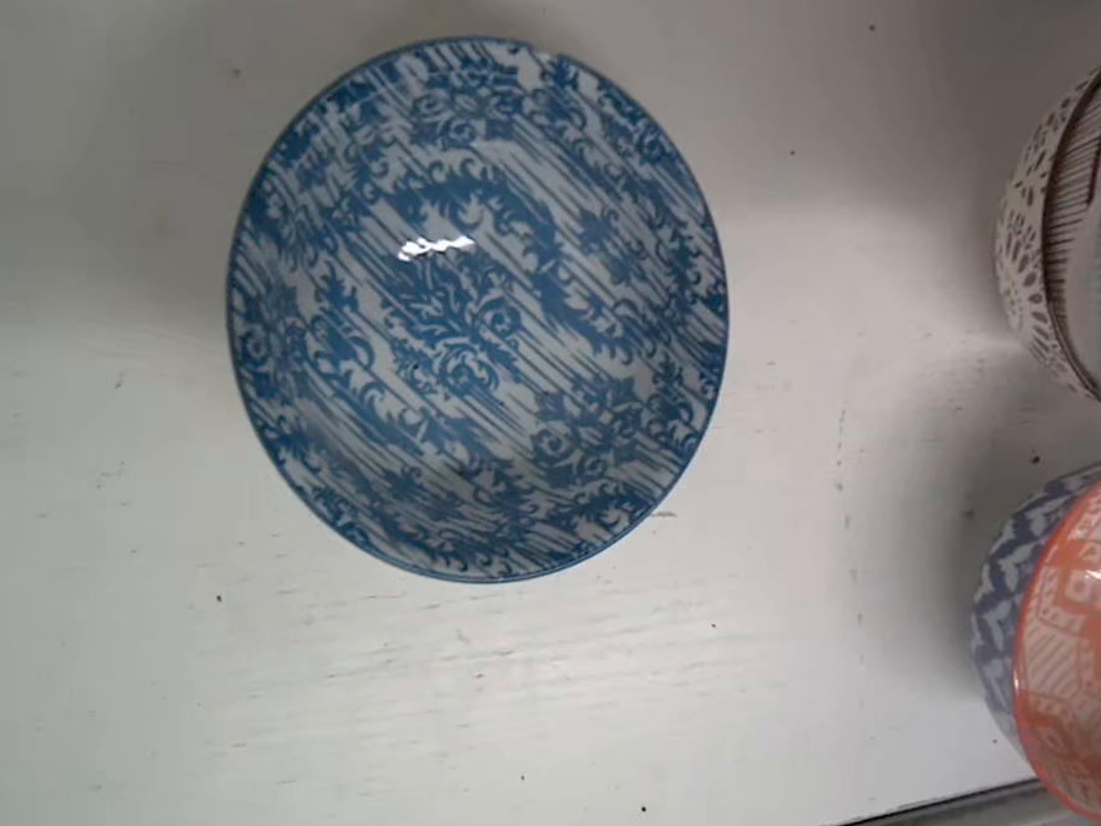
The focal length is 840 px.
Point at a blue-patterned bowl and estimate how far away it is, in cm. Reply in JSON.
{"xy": [472, 273], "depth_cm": 24.1}
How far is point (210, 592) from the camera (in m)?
0.239
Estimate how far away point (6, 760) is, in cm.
22.9
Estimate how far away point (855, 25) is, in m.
0.275
